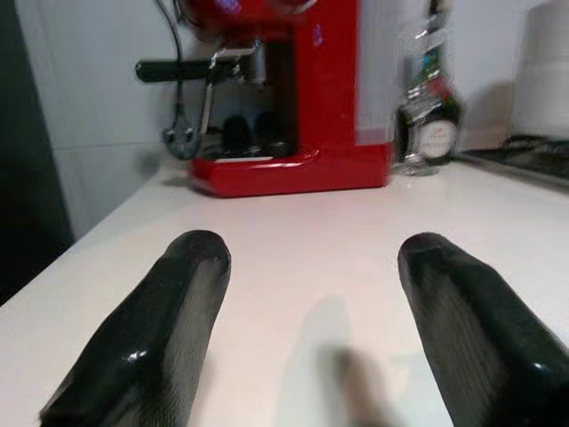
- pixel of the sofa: Sofa not found.
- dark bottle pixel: (428,99)
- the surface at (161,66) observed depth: 44.3 cm.
